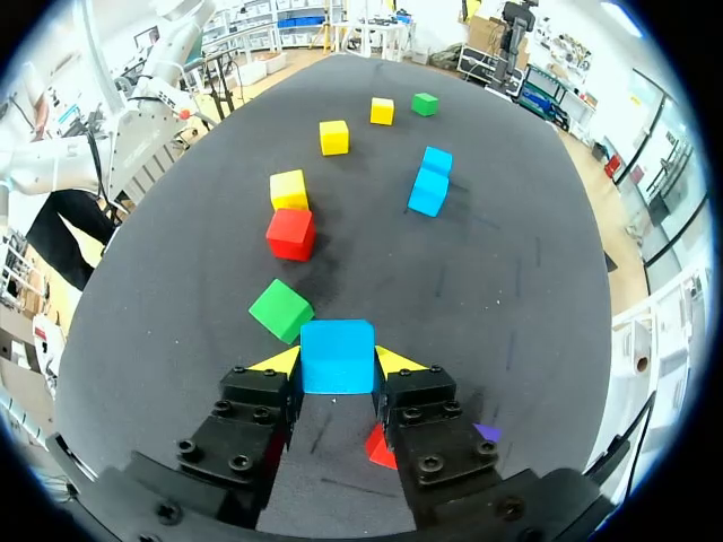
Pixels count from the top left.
the purple cube @ (x=489, y=430) depth estimate: 10 centimetres
distance camera to the green cube @ (x=280, y=311): 14 centimetres
front-most of the light blue cube @ (x=337, y=356), the spot at (x=501, y=315): The light blue cube @ (x=337, y=356)
the purple cube @ (x=489, y=430) → the light blue cube @ (x=337, y=356) length: 12 centimetres
spatial distance the green cube @ (x=280, y=311) to the red cube @ (x=380, y=446): 10 centimetres
depth difference (the spot at (x=508, y=197) farther than the red cube @ (x=380, y=446)): 12 centimetres
further back: the spot at (x=517, y=361) or the spot at (x=196, y=169): The spot at (x=196, y=169)
